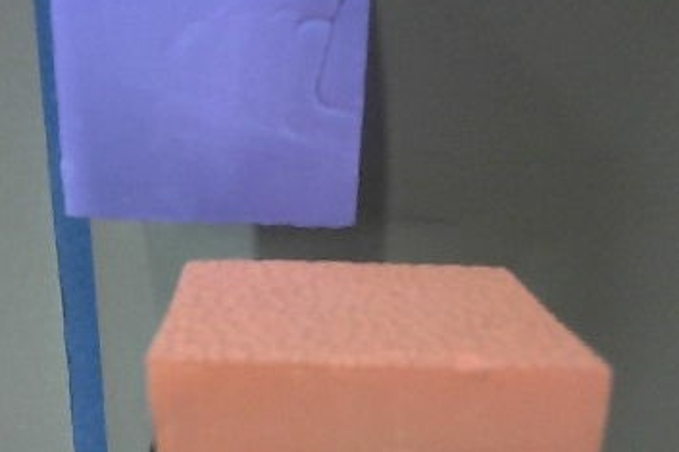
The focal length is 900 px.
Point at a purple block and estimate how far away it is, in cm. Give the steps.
Pixel: (212, 14)
Endpoints: (56, 61), (364, 61)
Size in pixels = 364 - 56 = 308 px
Real size ≈ 5.6 cm
Depth = focal length * real size / size in pixels = 900 * 5.6 / 308 = 16.4 cm
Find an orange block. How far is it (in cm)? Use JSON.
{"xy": [379, 433], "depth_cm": 11.7}
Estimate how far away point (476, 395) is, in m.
0.116
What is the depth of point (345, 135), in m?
0.166
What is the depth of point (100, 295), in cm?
24.3
